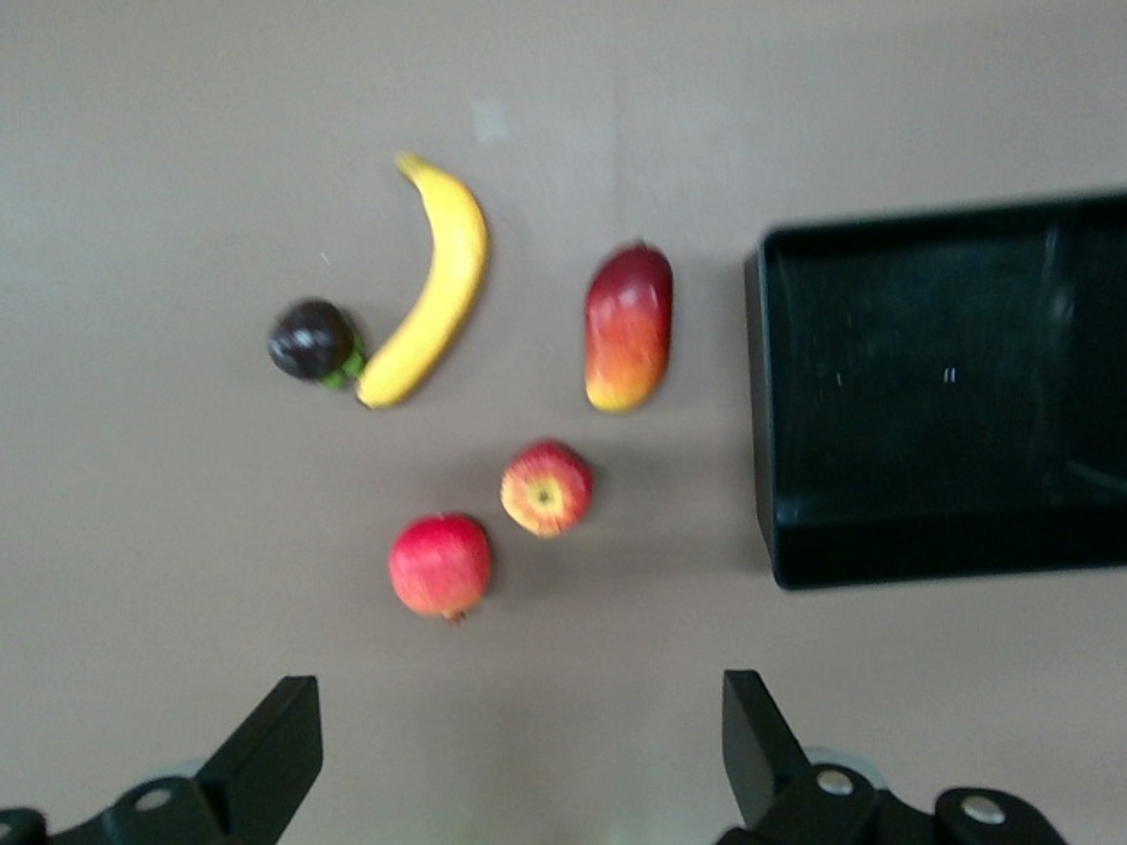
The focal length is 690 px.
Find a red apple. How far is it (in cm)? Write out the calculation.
Position in the image: (550, 483)
Edge pixels: (515, 456), (579, 519)
Apparent span = sqrt((579 - 515)**2 + (519 - 456)**2) = 90 px
Real span ~ 6.6 cm
Depth = focal length * real span / apparent span = 690 * 6.6 / 90 = 50.6 cm
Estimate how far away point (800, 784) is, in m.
0.106
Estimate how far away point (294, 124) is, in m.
0.508
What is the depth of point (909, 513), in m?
0.547
